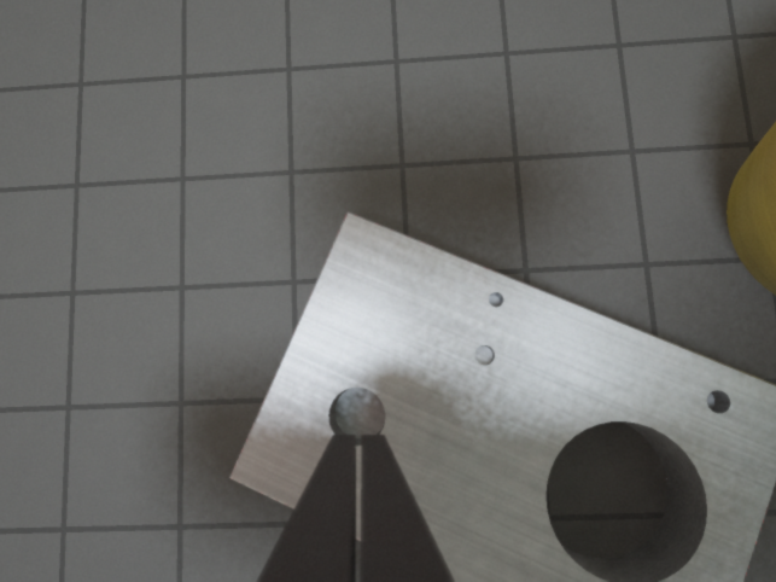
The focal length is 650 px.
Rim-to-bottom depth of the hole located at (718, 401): 0.3 inches
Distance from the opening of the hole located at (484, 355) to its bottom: 0.2 inches
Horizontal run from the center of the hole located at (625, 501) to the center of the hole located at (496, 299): 2.3 inches
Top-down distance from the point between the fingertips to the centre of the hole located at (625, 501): 2.6 inches
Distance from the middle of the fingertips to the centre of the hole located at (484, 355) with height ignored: 1.4 inches
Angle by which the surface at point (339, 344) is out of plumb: 90 deg
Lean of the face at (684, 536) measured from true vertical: 0 deg
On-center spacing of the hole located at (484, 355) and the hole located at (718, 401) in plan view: 2.3 inches
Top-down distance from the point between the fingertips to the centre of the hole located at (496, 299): 1.9 inches
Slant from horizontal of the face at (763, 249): 79 deg
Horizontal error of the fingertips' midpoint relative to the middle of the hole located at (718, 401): 3.5 inches
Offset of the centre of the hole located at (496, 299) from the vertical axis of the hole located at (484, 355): 0.6 inches
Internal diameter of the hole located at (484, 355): 0.2 inches
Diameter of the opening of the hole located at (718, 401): 0.2 inches
